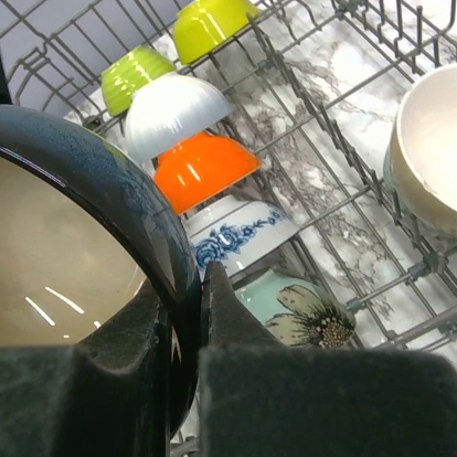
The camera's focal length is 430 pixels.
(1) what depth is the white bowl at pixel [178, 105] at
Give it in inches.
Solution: 16.3 in
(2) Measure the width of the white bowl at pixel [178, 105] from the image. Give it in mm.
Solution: 100 mm
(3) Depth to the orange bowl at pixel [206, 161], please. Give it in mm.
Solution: 386 mm
